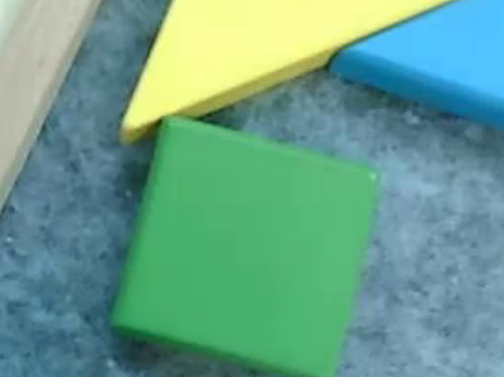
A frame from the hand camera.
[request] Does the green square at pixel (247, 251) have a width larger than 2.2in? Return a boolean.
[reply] false
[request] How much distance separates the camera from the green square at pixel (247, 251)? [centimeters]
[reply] The green square at pixel (247, 251) sits about 12.5cm away.
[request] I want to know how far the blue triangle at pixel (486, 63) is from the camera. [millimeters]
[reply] About 133mm.
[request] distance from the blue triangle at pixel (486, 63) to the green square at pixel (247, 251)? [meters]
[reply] I get 0.050m.
